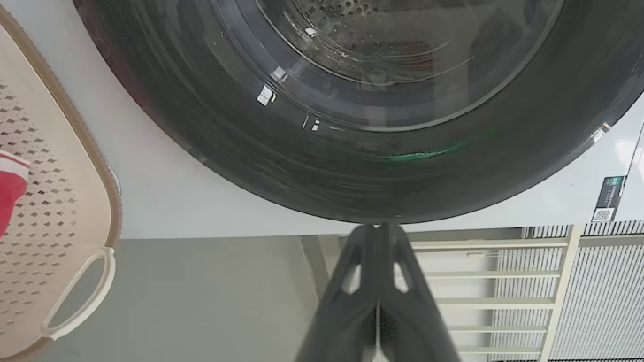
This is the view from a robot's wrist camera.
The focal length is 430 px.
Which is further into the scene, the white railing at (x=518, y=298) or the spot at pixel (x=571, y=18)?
the white railing at (x=518, y=298)
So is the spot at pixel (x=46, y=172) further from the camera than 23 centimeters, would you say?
yes
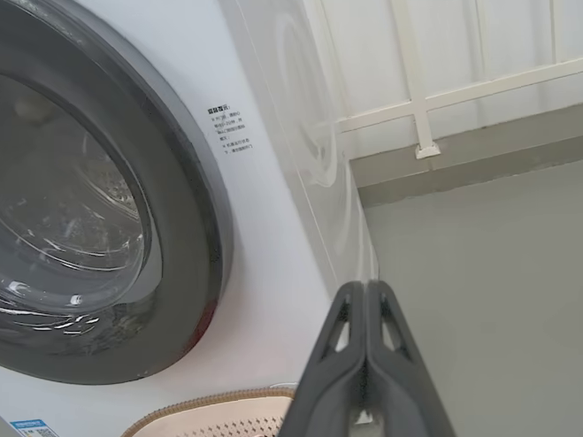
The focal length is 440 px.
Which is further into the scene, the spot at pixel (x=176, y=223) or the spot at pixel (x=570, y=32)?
the spot at pixel (x=570, y=32)
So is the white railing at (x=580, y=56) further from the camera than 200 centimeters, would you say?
no
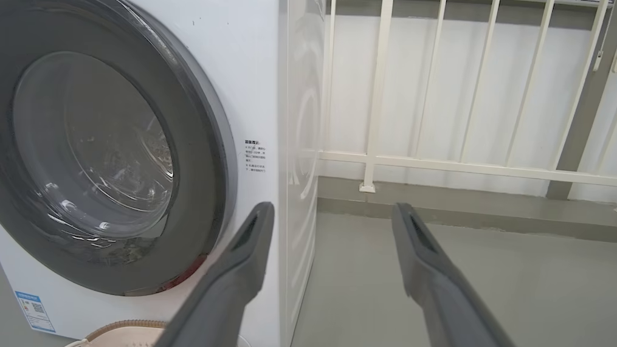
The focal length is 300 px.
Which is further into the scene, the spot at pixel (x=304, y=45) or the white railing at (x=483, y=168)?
the white railing at (x=483, y=168)
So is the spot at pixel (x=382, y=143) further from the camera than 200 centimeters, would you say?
no
